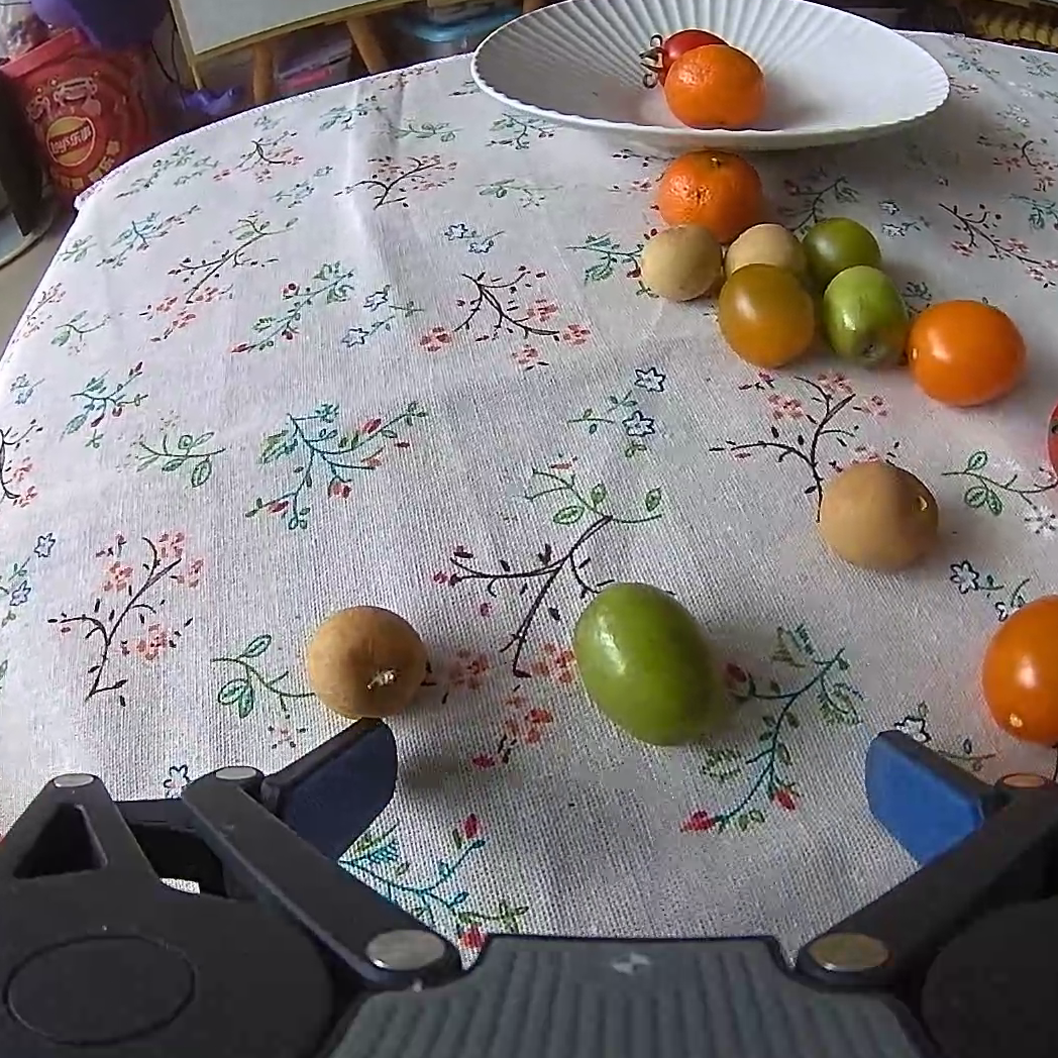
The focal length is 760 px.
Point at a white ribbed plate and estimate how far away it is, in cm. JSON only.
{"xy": [572, 60], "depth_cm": 30.5}
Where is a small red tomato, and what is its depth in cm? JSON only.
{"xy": [688, 43], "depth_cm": 28.4}
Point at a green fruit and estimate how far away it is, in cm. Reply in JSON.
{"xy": [646, 661], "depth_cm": 14.3}
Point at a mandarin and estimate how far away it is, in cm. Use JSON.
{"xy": [709, 189], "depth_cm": 23.5}
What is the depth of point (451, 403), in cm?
21.1
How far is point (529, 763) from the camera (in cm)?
15.4
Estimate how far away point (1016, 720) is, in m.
0.14
